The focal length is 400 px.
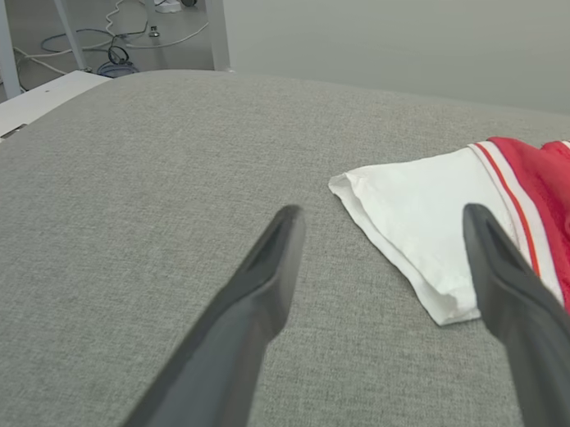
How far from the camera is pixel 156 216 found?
263 millimetres

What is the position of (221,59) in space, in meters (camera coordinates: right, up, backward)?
(-0.109, 0.267, -0.710)

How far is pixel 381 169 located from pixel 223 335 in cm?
22.1

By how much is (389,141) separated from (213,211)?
14.5cm

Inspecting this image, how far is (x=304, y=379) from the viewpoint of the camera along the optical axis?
0.590 feet

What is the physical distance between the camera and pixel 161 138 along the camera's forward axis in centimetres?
33.2

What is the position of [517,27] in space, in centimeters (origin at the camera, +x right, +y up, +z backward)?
(33.5, 27.3, -51.6)

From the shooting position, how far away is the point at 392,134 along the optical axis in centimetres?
31.7

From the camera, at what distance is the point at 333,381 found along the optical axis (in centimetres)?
17.8

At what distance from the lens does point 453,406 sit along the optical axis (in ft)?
0.538

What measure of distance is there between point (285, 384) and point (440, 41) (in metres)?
0.565

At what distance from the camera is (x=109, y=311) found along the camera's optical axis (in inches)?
8.45

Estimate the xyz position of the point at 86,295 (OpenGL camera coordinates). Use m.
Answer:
(-0.097, -0.041, -0.223)

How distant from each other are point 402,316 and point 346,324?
0.092 feet

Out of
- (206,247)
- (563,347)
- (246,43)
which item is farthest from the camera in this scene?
(246,43)

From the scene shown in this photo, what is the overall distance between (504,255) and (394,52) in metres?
0.600

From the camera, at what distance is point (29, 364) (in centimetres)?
19.9

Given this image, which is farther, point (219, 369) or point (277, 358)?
point (277, 358)

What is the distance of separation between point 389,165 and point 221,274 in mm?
136

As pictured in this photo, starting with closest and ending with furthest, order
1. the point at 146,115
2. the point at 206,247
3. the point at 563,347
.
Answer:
the point at 563,347 < the point at 206,247 < the point at 146,115

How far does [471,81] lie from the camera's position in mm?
590

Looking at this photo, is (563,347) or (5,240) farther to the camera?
(5,240)

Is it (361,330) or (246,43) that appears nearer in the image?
(361,330)
